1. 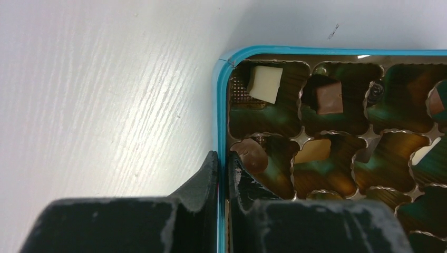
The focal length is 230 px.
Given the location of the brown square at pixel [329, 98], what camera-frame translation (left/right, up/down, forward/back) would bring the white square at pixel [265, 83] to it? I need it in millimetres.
41 to the right, 9 down, 1 forward
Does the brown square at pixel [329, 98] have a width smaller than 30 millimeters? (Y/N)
Y
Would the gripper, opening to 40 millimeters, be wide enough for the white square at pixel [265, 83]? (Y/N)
Y
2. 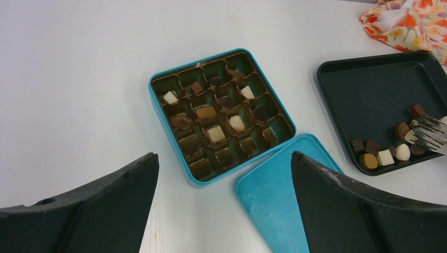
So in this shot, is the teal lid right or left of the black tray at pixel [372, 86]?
left
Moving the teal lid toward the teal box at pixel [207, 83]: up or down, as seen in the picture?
up
